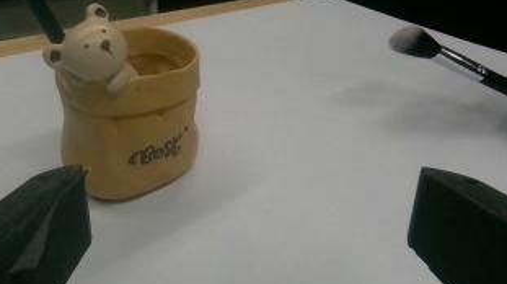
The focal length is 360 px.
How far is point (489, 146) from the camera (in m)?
0.288
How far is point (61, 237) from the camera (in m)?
0.077
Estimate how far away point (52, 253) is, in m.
0.074
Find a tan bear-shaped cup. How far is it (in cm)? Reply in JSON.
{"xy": [127, 79], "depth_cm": 16.6}
